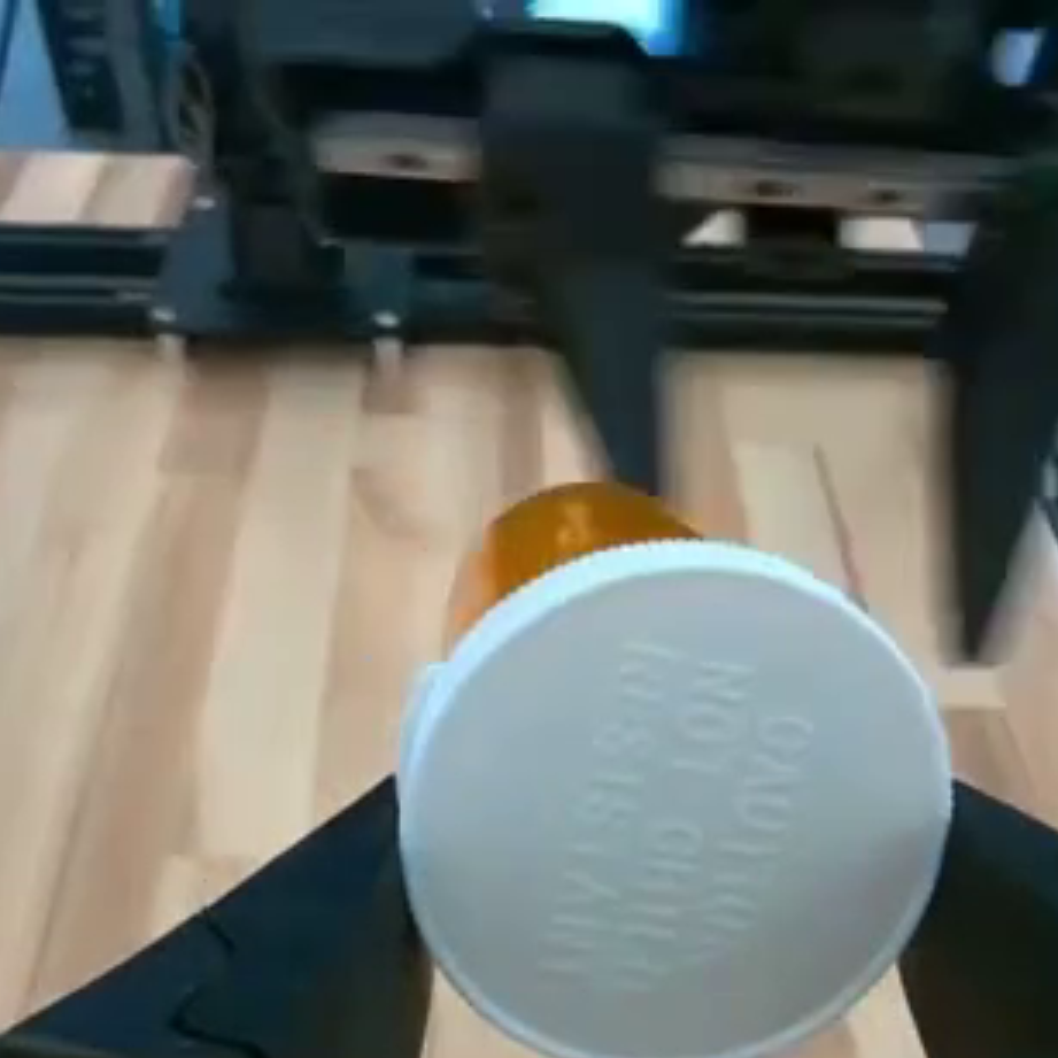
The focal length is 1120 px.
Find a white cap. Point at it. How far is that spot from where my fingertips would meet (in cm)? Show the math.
Where the fingertips would meet: at (652, 826), depth ≈ 11.0 cm
White cap: at (680, 759), depth ≈ 8.9 cm
Ahead = object depth - fingertip depth = 8.9 - 11.0 = -2.1 cm
Right of the fingertips ≈ 0.0 cm
Down from the fingertips ≈ -0.9 cm
Total distance = √(ahead² + right² + down²) = √((-2.1)² + 0.0² + (-0.9)²) = 2.3 cm
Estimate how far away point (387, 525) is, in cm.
48.7
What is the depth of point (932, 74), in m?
0.17
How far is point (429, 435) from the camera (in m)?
0.53
